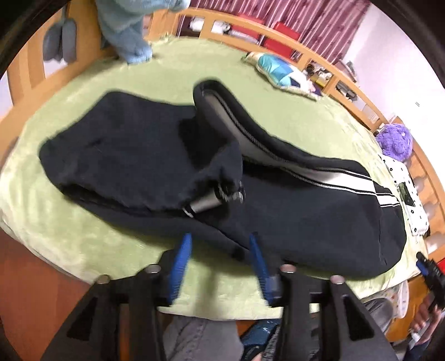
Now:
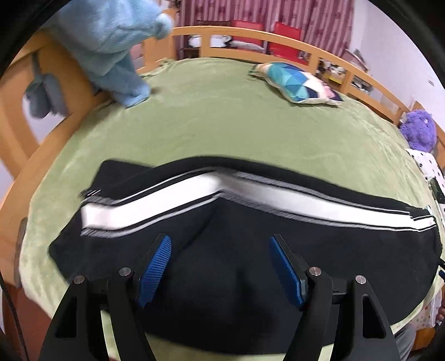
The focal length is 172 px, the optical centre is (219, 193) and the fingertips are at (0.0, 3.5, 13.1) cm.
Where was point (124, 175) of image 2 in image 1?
[124, 106]
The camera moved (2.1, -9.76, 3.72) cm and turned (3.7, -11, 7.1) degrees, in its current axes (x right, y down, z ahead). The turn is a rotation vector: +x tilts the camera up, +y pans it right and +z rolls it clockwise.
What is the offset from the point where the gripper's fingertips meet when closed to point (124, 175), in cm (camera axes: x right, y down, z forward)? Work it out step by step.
Match in image 1: (124, 106)
Lens distortion: too large to triangulate
Depth by eye ~ 25.1 cm
Right of the camera ~ -15.7 cm
Down from the camera ~ -2.9 cm
From the fingertips = (right, down, depth) - fingertips = (-15.7, -2.9, 25.1) - (0.0, 3.5, 13.1) = (-15.7, -6.4, 12.0) cm
Between the fingers? no
